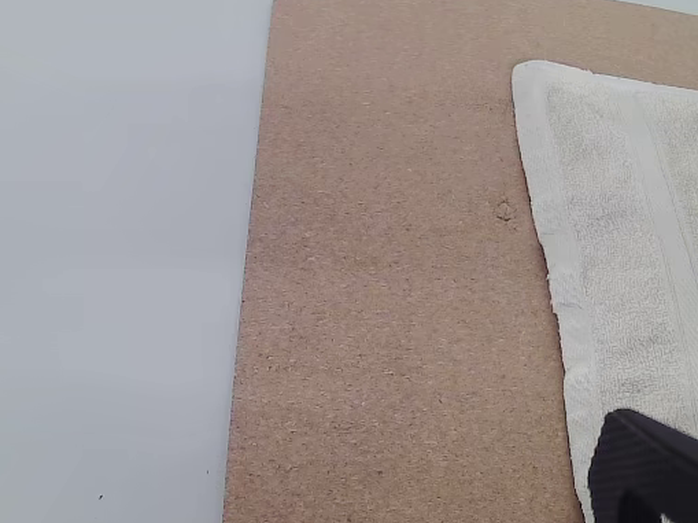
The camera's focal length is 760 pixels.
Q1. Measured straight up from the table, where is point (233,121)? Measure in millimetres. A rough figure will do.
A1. 0

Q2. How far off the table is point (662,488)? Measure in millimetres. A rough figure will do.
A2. 211

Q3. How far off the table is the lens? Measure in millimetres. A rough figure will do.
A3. 290

